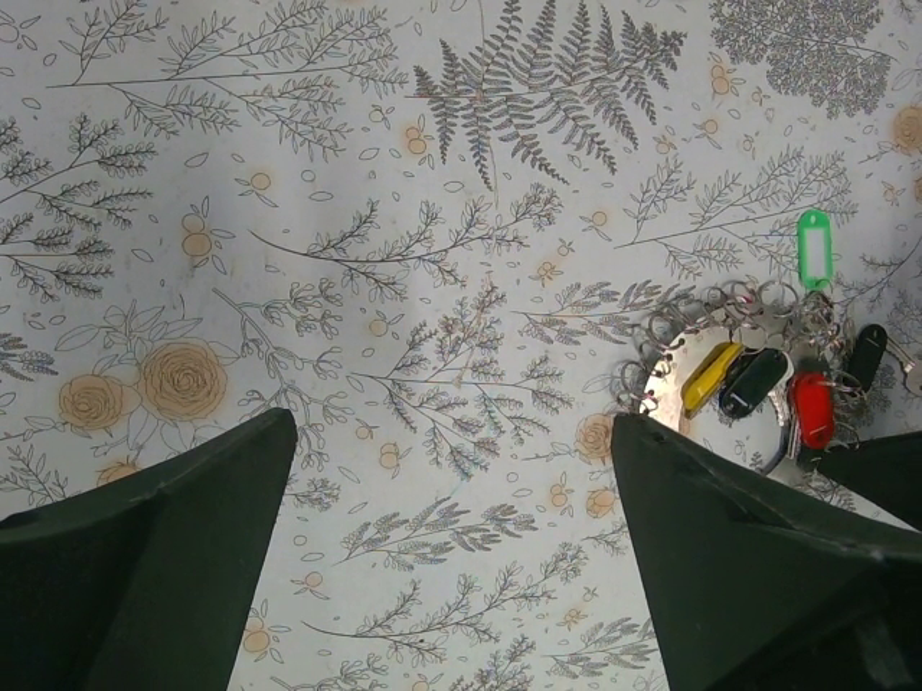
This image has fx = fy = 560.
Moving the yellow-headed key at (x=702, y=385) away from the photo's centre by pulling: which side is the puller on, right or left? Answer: right
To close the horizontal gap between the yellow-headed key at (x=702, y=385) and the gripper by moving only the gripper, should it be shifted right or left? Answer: right
